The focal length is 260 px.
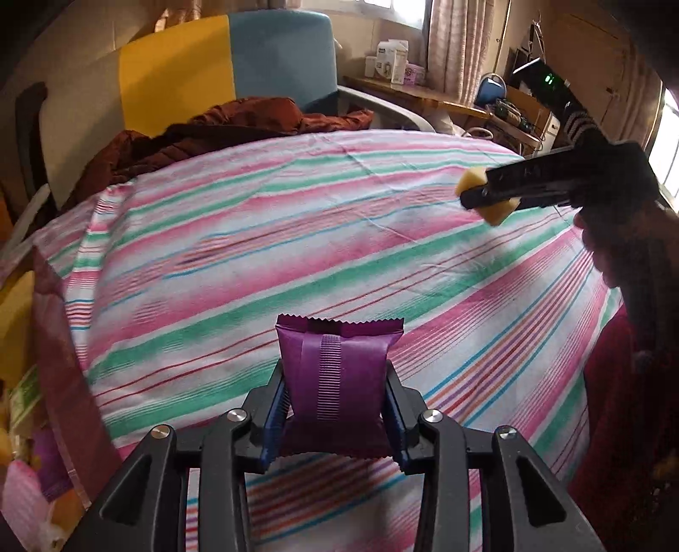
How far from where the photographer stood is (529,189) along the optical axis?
131 millimetres

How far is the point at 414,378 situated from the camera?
0.461ft

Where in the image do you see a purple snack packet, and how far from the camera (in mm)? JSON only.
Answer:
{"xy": [338, 374], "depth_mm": 90}

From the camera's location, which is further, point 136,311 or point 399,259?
point 399,259

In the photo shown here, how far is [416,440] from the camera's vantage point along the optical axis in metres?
0.067

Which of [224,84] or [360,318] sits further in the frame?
[224,84]

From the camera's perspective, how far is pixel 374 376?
0.296 ft

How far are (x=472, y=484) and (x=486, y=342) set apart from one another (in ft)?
0.312

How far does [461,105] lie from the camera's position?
749 mm

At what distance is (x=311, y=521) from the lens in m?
0.089

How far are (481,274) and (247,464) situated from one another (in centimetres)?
21.6

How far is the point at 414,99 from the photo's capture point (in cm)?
68.2

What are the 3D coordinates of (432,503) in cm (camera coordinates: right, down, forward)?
(2.2, 4.7, 4.2)

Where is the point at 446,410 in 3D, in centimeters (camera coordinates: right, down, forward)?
(6.3, 6.4, 12.7)

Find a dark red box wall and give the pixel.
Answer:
[63,374]

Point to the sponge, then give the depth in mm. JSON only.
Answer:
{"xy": [501, 215], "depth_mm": 192}

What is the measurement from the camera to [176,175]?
26.8 centimetres

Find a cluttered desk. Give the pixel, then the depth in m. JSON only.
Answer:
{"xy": [459, 109], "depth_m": 0.743}

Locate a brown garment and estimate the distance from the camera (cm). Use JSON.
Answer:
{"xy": [203, 136], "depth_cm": 36.3}

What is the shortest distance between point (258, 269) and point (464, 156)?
16.38 inches

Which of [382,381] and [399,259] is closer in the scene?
[382,381]

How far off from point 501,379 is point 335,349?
124 mm

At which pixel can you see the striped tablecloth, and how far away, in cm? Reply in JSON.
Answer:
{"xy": [296, 238], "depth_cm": 20.5}
